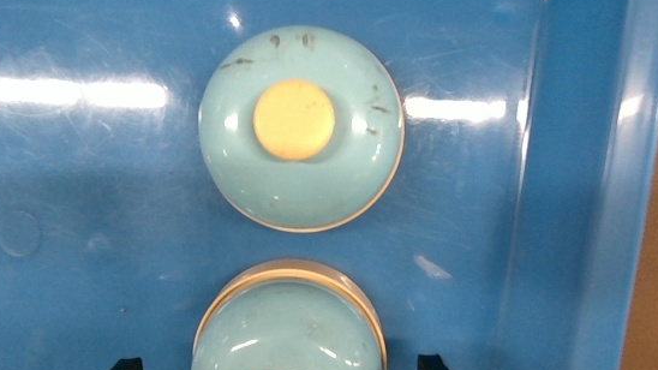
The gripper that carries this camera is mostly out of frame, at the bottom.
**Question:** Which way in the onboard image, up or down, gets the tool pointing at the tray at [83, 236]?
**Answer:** Up.

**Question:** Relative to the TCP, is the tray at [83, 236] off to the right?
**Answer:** No.

